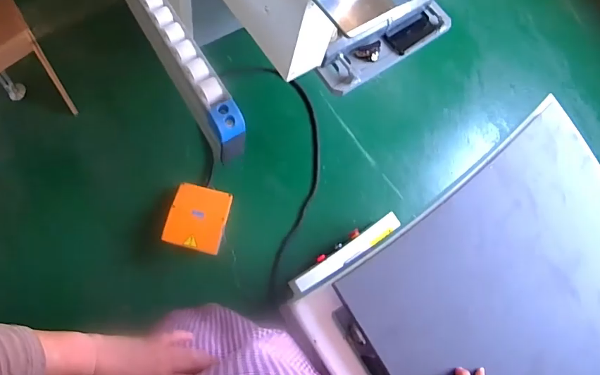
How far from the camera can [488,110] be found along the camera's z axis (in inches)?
73.16

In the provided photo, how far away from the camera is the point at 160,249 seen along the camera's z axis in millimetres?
1431

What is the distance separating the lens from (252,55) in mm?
1726

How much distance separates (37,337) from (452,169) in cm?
162.3

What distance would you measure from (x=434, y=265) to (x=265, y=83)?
1.178 meters

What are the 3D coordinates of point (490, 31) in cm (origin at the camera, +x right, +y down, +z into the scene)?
(103.6, -74.0, 202.1)

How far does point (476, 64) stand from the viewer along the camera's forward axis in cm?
193.0

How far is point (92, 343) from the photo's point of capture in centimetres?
43.9

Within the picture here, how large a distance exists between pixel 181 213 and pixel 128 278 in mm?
308

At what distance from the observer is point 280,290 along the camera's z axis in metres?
1.464

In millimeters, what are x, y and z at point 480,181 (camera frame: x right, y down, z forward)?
(319, 5, 719)

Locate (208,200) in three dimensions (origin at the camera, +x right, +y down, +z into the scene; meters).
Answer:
(-0.296, 0.044, 1.394)

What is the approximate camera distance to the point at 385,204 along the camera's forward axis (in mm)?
1612

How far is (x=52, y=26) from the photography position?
1570mm

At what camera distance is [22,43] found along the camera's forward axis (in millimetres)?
961
